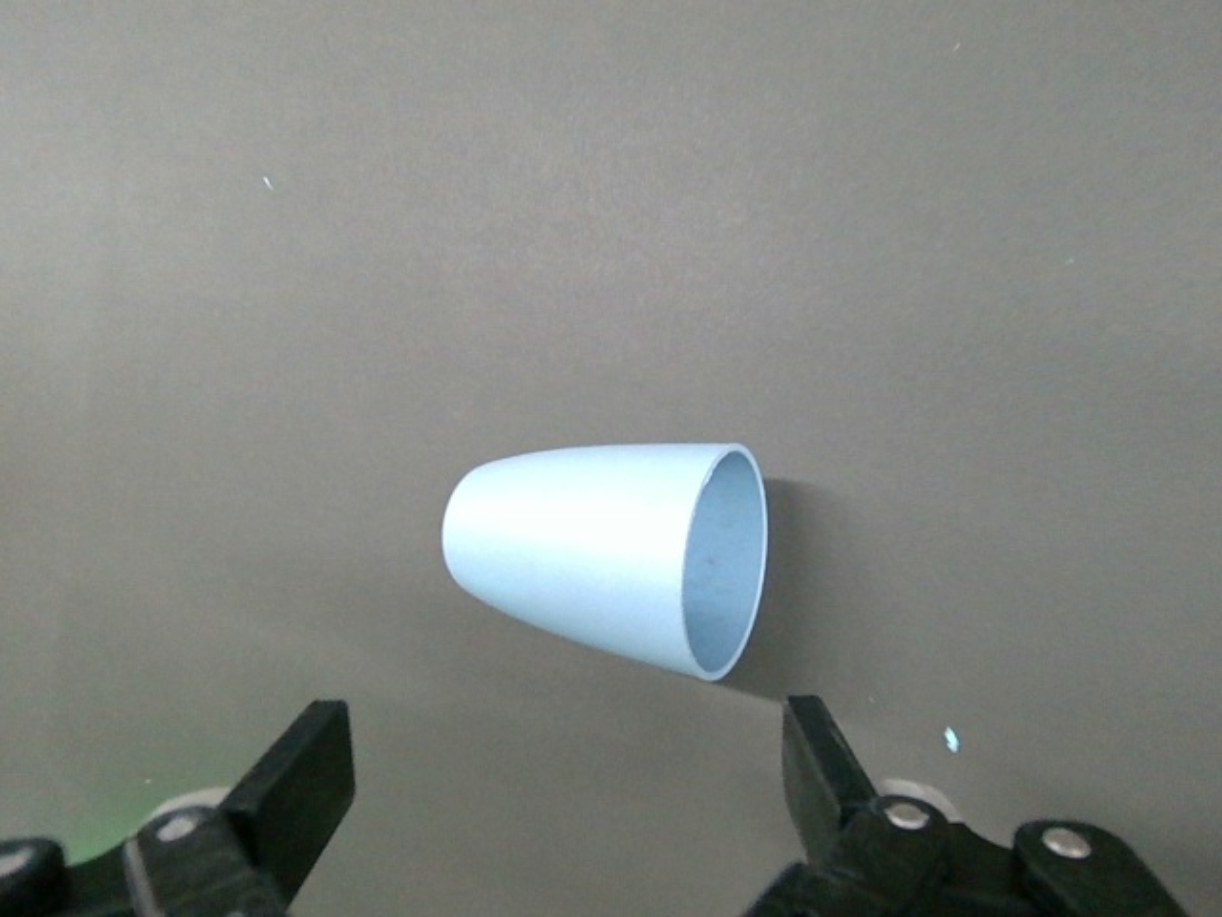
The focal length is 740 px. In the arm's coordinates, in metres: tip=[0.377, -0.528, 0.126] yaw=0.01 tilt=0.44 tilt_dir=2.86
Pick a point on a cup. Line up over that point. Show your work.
Cup: pixel (604, 554)
Going straight down, the gripper lands at: (688, 667)
Offset right in the image ≈ -0.021 m
Offset up in the image ≈ 0.037 m
Image right, in the arm's axes = (cos(yaw), sin(yaw)) = (cos(0.01), sin(0.01)) = (1.000, 0.010)
Image up, in the arm's axes = (-sin(yaw), cos(yaw)) = (-0.010, 1.000)
Move = offset right × image right + offset up × image up = -0.021 × (1.000, 0.010) + 0.037 × (-0.010, 1.000) = (-0.021, 0.037) m
New position = tip + move = (0.377, -0.528) + (-0.021, 0.037) = (0.356, -0.491) m
Distance to move = √((-0.021)² + 0.037²) = 0.043 m
Lined up to begin with (within 0.02 m)? 0.043 ≥ 0.02, so no
